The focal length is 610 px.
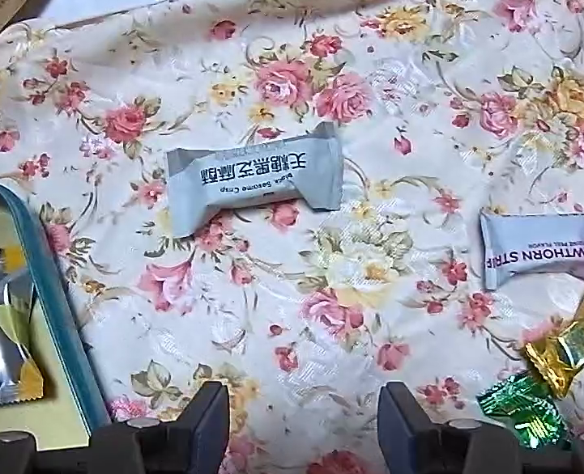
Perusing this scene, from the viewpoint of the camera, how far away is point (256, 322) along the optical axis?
0.252 m

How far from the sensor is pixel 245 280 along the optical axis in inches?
10.15

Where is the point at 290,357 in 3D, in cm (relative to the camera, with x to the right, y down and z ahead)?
(-0.1, 5.0, 24.7)

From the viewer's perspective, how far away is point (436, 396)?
23.6 centimetres

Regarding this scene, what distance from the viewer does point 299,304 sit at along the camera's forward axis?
0.253 m

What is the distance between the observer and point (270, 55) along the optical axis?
0.957ft

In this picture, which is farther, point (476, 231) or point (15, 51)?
point (15, 51)

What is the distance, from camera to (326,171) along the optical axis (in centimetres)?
25.6

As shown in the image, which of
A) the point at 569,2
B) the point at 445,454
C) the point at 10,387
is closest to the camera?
the point at 445,454

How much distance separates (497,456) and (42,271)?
0.672 ft

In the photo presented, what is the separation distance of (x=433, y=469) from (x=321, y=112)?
209mm

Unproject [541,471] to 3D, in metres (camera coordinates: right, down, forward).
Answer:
(0.041, 0.038, 0.088)

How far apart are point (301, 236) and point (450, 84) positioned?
0.345 feet

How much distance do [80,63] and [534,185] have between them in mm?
224

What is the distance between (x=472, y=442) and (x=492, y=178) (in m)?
0.191

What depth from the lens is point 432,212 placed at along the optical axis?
26.0 cm

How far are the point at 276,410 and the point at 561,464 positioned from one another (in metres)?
0.164

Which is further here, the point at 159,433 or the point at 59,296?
the point at 59,296

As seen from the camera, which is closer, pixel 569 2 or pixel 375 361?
pixel 375 361

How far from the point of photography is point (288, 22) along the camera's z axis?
0.958 ft

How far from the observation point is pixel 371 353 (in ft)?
0.801

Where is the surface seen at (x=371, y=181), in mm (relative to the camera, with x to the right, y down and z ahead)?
(35, -25, 265)

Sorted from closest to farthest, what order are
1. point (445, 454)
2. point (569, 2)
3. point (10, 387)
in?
point (445, 454)
point (10, 387)
point (569, 2)
